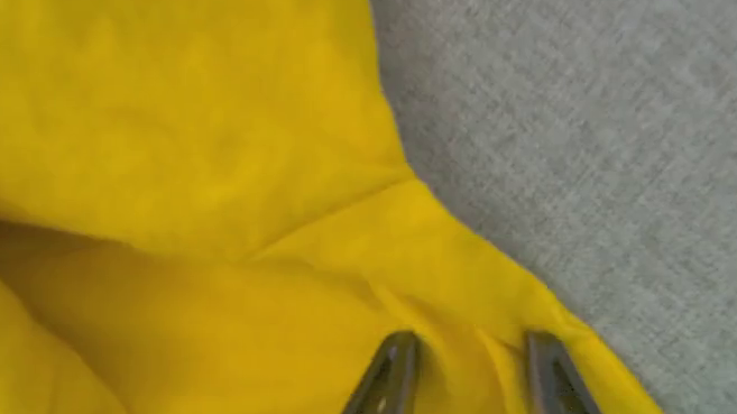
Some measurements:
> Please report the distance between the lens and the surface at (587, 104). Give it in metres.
0.090 metres
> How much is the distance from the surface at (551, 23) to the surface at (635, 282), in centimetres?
4.6 centimetres
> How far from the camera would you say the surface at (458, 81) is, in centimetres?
9.9 centimetres
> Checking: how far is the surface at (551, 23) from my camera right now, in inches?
3.6 inches
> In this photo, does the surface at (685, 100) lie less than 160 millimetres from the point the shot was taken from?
yes
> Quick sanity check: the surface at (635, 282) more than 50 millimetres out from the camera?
yes
